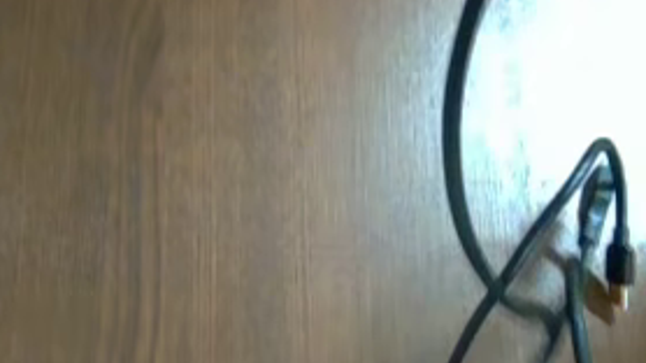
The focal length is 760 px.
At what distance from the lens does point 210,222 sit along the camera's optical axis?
1.272ft

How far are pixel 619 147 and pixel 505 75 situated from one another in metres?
0.075

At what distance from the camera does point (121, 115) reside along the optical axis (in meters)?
0.407

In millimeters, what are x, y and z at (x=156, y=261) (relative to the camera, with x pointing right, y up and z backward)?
(-84, -41, -377)

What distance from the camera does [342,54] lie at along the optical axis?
1.415 feet

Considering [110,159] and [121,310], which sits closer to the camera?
[121,310]

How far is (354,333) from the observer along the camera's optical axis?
37.1 cm

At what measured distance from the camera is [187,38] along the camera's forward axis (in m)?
0.427

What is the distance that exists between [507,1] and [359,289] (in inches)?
7.73

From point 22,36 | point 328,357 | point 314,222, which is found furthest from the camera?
point 22,36

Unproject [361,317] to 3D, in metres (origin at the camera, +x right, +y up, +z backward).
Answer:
(0.019, -0.069, -0.375)

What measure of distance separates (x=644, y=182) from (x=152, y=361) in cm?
27.9

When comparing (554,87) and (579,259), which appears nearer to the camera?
(579,259)

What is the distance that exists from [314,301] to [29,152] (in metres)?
0.168

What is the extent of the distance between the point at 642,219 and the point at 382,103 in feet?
0.505

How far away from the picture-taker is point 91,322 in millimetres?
363

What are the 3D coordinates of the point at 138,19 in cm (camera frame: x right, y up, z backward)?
(-10.2, 8.8, -42.9)

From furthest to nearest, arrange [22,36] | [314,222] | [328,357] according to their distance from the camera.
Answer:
[22,36] → [314,222] → [328,357]

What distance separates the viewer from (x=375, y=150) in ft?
1.348

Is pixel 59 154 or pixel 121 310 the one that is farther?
pixel 59 154

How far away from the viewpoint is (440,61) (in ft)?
1.427

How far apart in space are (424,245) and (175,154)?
13.8 cm

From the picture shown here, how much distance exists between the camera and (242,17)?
0.435 meters
